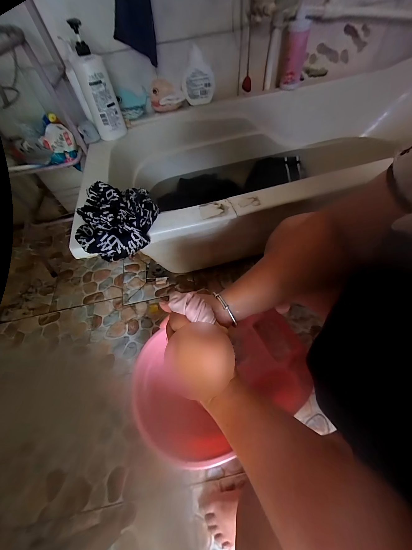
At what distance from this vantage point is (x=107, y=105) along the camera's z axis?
0.711 metres

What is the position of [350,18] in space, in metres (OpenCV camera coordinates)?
(0.556, -0.987, 0.826)

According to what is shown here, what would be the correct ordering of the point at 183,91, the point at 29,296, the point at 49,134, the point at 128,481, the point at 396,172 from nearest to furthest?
the point at 396,172 → the point at 128,481 → the point at 49,134 → the point at 183,91 → the point at 29,296

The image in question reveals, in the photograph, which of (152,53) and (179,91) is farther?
(179,91)

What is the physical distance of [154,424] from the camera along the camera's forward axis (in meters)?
0.529

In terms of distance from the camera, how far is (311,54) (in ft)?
2.699

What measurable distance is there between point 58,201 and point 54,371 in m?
0.847

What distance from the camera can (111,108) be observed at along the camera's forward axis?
2.382ft

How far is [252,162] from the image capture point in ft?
3.424

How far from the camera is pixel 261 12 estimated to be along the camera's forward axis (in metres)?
0.661

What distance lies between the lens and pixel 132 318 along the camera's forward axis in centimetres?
82.1

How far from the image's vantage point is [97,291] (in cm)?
91.6

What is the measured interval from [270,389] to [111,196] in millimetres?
579

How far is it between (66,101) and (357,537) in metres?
1.254

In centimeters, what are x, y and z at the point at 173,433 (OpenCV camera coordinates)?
(-7.9, 39.0, 53.0)

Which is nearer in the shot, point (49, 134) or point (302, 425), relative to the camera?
point (302, 425)

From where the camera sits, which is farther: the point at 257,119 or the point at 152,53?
the point at 257,119

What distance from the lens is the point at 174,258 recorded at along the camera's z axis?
2.365 ft

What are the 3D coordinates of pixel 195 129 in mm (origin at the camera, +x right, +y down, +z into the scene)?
(-45, -655, 965)

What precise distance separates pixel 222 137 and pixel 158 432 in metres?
1.080

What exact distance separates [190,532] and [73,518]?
287 mm

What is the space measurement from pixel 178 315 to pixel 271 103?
1.031 metres

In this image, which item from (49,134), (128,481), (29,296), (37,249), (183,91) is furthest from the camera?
(37,249)
